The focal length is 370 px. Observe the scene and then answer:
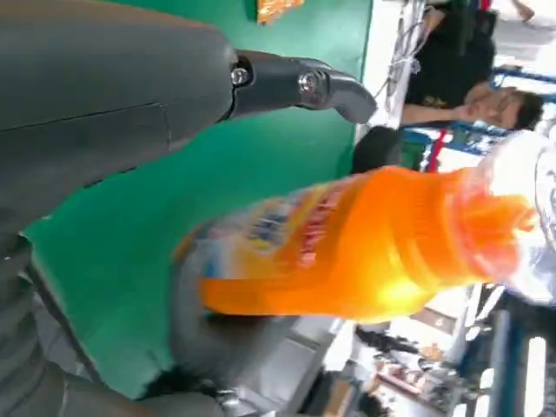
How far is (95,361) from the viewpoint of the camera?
1.269 feet

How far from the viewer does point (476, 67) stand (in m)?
1.493

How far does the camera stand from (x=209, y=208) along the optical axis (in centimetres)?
49.2

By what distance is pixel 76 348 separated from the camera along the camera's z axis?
0.353m

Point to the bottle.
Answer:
[379,248]

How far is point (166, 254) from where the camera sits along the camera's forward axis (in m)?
0.441

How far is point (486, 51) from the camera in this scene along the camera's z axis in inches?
58.36
